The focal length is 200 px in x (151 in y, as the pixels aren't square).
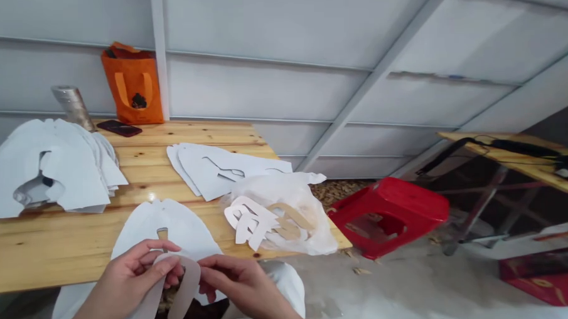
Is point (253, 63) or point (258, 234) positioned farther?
point (253, 63)

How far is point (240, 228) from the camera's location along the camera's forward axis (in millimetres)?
397

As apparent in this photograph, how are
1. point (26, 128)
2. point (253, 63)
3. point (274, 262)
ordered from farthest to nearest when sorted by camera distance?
point (253, 63)
point (274, 262)
point (26, 128)

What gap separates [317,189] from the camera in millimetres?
1730

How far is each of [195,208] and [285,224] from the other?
217 mm

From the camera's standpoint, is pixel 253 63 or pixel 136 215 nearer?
pixel 136 215

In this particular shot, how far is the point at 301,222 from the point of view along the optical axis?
475mm

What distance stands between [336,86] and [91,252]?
124.8 cm

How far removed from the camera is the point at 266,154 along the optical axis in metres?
0.75

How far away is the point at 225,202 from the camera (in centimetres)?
46.5

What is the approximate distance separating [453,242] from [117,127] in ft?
7.16

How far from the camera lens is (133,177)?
0.45 meters

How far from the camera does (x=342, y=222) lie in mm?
1283

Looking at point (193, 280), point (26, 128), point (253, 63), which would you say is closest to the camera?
point (193, 280)

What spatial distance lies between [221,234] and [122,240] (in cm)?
20.1

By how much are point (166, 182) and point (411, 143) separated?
1751 millimetres

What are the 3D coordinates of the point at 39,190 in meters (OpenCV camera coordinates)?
(-0.482, 0.072, 0.259)

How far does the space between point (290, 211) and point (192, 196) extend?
249 millimetres

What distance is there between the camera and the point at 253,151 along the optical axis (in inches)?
29.04

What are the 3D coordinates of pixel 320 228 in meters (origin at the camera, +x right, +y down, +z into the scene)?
(0.079, 0.204, 0.469)

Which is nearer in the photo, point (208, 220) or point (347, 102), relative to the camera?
point (208, 220)

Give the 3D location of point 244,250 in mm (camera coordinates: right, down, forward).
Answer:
(-72, 249, 378)

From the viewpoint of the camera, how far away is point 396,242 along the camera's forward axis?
4.291 feet
